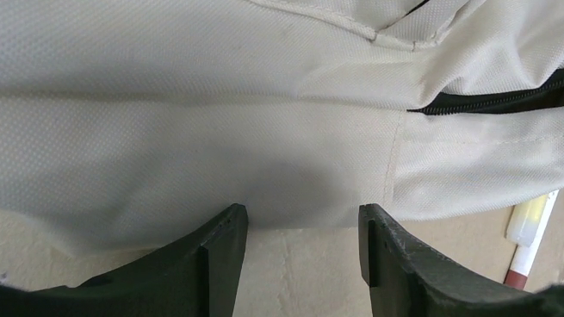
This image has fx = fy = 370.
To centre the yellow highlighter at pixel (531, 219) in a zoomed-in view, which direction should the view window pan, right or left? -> right
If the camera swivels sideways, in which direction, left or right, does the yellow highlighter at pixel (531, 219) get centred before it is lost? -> right
